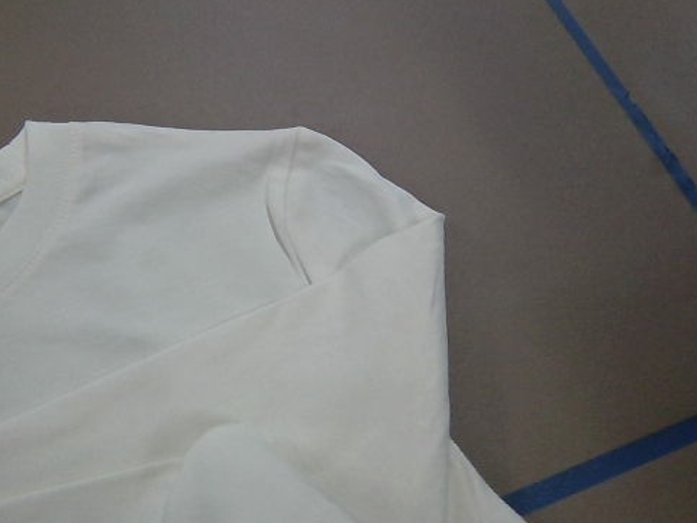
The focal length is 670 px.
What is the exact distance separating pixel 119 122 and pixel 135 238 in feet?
0.236

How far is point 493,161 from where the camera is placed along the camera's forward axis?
1.189 ft

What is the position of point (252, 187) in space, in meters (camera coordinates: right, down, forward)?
(-0.048, -0.037, 0.333)

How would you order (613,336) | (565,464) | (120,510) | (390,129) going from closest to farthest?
(120,510)
(565,464)
(613,336)
(390,129)

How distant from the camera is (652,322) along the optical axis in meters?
0.327

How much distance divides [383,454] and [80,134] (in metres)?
0.214

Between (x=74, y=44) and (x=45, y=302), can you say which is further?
(x=74, y=44)

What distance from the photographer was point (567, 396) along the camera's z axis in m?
0.302

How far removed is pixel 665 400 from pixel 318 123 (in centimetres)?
21.5

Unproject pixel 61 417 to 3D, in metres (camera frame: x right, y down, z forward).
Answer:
(-0.115, 0.063, 0.267)

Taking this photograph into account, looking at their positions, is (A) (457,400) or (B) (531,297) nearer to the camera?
(A) (457,400)

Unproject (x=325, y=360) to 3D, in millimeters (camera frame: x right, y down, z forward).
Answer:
(-10, 43, 294)

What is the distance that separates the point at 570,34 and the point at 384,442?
0.927 feet

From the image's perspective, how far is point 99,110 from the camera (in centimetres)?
34.5

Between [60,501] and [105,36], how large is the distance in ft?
0.815

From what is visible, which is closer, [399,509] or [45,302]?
[399,509]

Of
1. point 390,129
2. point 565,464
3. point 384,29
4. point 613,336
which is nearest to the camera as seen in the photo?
point 565,464

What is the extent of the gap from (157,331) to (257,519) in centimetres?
9.4

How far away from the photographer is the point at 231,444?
10.50 inches

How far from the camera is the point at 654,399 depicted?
30.7 cm

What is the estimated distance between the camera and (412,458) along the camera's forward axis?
0.278m

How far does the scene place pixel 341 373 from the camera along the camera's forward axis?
0.292 metres

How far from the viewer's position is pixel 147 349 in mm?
286
